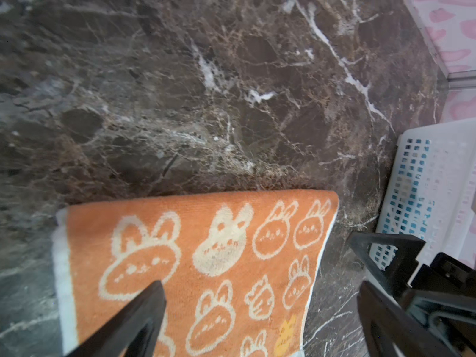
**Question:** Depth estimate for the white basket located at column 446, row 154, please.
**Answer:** 11.6 inches.

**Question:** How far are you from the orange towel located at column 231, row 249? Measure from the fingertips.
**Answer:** 3.5 inches.

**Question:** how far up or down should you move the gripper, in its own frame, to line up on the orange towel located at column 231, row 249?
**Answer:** 1.8 inches down.

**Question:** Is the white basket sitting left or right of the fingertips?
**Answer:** Right.

